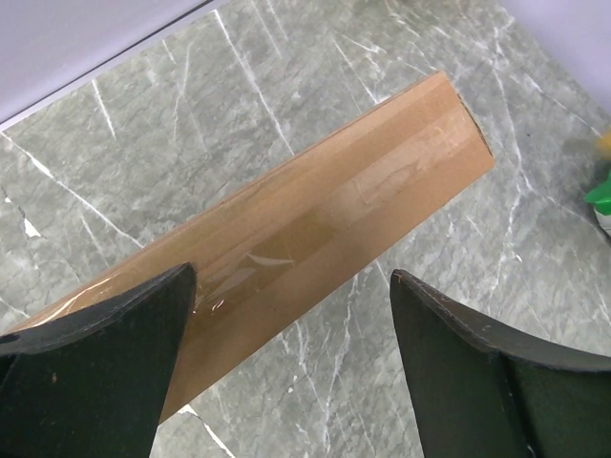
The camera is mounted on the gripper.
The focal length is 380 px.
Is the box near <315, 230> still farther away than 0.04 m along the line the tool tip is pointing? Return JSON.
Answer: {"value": false}
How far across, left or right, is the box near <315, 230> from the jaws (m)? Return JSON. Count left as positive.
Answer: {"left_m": -0.011}
